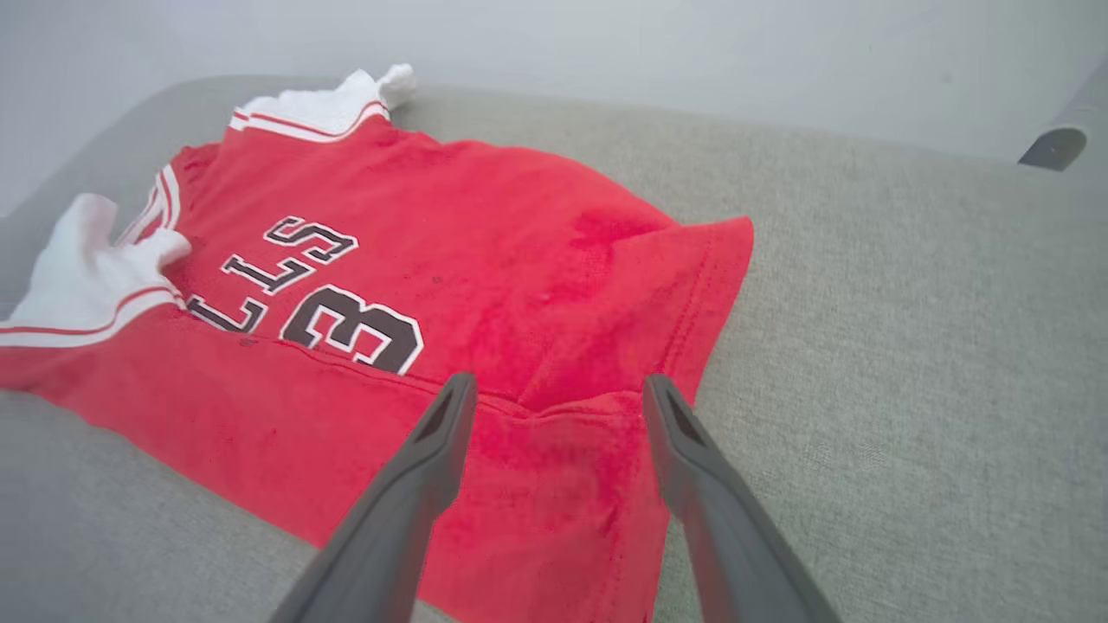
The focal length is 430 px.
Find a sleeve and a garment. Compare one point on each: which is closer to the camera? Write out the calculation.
Sleeve: at (236, 405), depth ≈ 20.5 cm
Garment: at (405, 258), depth ≈ 24.1 cm
Depths: 20.5 < 24.1
Answer: sleeve
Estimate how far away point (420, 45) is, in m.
0.541
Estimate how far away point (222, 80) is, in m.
0.463
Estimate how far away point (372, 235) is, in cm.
25.5
